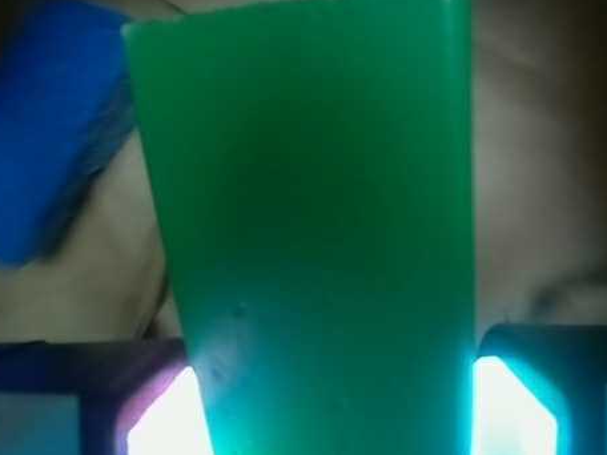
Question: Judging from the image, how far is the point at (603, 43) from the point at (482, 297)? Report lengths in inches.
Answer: 3.3 inches

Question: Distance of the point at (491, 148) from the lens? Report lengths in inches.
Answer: 5.0 inches

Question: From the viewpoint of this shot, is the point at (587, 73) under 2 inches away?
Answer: No

